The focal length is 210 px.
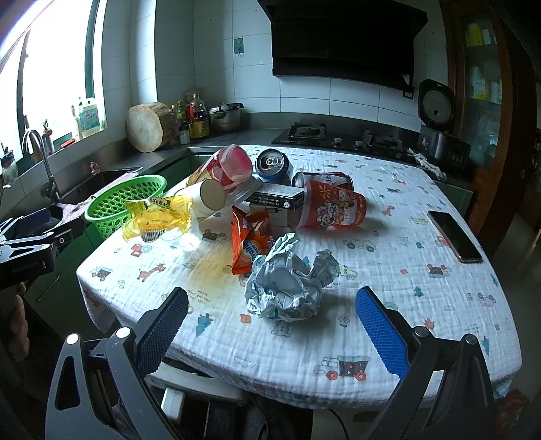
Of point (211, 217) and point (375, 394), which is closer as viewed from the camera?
point (375, 394)

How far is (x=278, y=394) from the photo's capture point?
0.165 m

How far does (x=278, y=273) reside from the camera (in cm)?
20.5

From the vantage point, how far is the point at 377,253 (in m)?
0.293

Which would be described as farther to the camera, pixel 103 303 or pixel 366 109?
pixel 366 109

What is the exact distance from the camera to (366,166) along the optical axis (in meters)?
0.621

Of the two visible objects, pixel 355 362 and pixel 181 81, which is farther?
pixel 181 81

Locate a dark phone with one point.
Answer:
(454, 235)

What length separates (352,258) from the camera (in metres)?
0.288

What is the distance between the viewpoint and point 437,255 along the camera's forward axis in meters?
0.275

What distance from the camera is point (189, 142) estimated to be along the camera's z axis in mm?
1071

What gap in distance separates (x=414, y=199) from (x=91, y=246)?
3.278ft

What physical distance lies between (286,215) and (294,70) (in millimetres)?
1178

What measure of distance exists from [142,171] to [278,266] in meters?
0.795

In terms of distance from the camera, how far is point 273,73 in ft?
3.439

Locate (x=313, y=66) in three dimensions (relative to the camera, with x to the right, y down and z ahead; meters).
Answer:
(0.269, -0.999, 0.963)

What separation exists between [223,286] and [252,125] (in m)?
1.352

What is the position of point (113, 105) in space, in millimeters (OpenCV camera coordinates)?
(-980, -779, 843)
